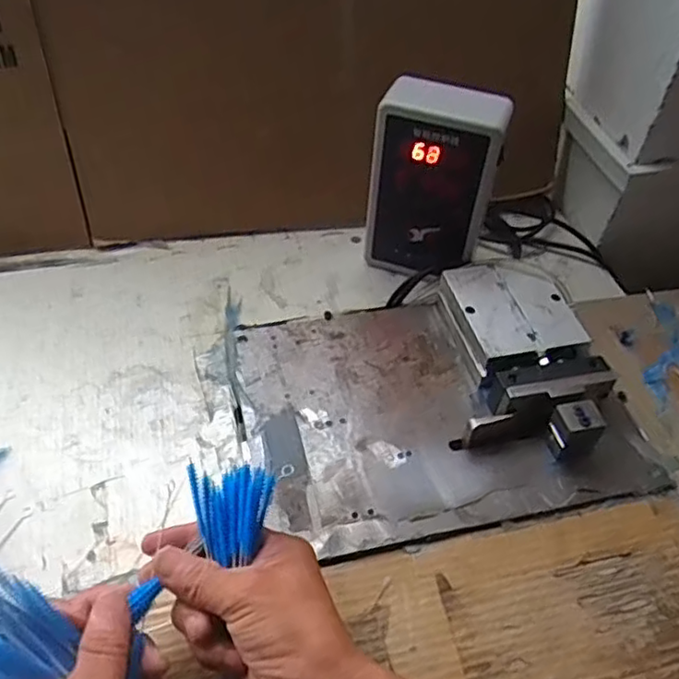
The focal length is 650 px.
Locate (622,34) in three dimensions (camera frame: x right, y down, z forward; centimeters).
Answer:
(26.6, -28.7, 60.8)

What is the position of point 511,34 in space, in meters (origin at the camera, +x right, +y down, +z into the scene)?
(0.179, -0.318, 0.673)

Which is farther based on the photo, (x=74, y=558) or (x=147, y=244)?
(x=147, y=244)

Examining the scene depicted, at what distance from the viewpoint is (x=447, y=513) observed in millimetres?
474

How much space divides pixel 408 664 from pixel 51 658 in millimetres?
210

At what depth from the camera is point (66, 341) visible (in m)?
0.582

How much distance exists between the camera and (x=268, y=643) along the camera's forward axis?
32.8 cm

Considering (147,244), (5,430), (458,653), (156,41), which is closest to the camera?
(458,653)

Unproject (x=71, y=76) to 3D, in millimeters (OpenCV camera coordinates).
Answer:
(-248, -244, 598)

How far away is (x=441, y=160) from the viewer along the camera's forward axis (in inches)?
22.12

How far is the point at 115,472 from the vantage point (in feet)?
1.630

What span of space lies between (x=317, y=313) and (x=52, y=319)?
0.809 feet

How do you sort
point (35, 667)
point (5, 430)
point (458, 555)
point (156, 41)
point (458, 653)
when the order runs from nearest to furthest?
point (35, 667), point (458, 653), point (458, 555), point (5, 430), point (156, 41)

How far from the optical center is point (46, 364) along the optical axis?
1.847ft

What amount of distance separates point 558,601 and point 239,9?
571 millimetres

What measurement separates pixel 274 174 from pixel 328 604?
462 millimetres

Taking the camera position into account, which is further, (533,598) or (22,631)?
(533,598)

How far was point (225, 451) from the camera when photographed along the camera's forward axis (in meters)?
0.513

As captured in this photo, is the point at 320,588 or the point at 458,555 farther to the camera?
the point at 458,555

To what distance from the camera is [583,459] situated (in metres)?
0.504

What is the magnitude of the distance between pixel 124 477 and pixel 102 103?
1.182ft

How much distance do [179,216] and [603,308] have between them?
44.6cm

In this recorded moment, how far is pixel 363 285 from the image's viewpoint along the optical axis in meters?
0.650
